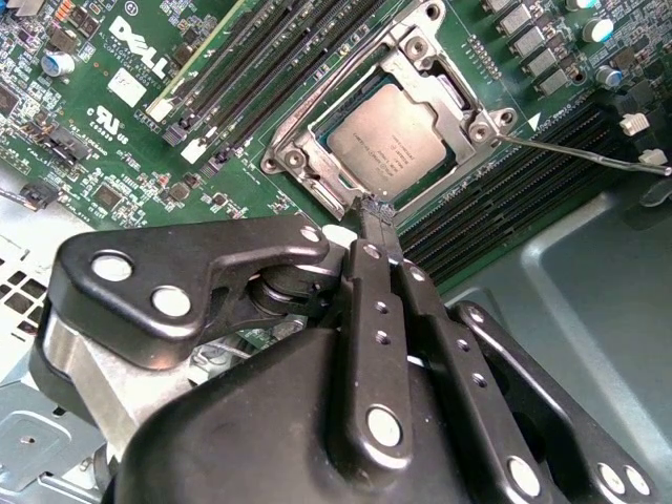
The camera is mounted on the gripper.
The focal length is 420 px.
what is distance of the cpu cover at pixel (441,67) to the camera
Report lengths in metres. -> Approximately 0.172 metres.
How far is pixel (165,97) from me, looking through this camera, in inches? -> Approximately 6.2 inches.
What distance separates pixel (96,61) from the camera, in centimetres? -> It's about 17.4 centimetres away.
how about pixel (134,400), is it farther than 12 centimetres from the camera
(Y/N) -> N.
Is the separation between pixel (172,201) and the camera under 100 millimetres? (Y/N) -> N.
